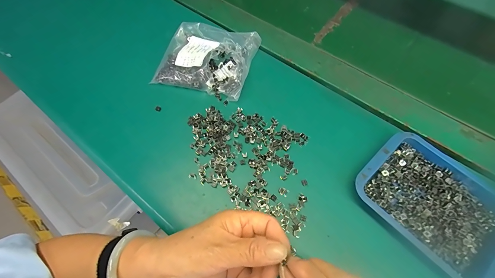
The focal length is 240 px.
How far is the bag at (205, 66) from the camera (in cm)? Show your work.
Endpoints: (166, 48), (250, 67)
Physical size ≈ 13.5 cm
Apparent size = √((250 - 166)² + (67 - 48)²) = 86 px
Depth = focal length · physical size / apparent size = 240 · 13.5 / 86 = 37.7 cm
